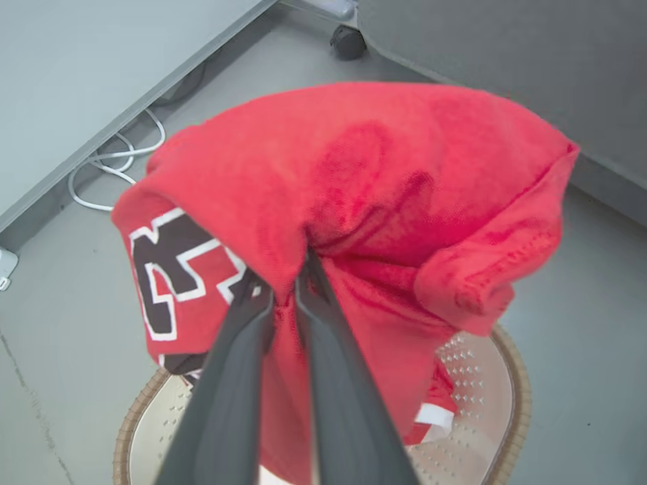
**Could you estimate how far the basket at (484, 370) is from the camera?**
28.9 cm.

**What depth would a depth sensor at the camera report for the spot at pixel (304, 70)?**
60.1 cm.

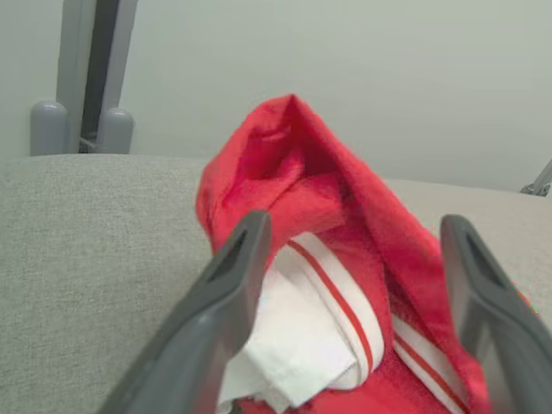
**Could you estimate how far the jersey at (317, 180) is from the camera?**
18.0 cm.

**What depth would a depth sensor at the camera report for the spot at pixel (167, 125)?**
67.2 cm.

